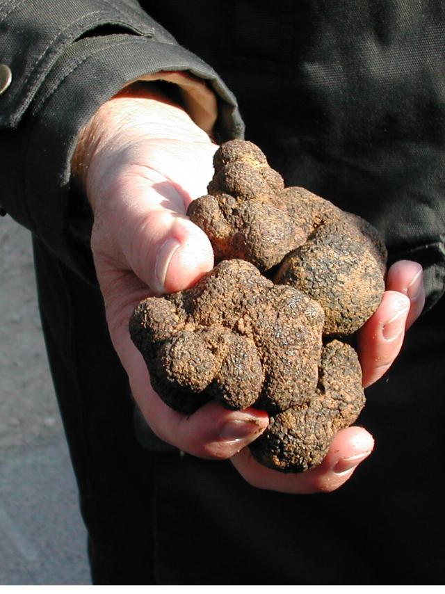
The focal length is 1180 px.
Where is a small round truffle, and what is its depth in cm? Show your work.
Location: (315, 415)
Edges: (273, 468), (357, 357)
Apparent size = sqrt((357 - 273)^2 + (468 - 357)^2) = 139 px
Actual size: about 5.5 cm
Distance = focal length * actual size / apparent size = 1180 * 5.5 / 139 = 46.7 cm
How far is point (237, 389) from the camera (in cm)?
44.2
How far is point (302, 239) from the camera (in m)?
0.489
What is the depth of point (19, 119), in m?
0.533
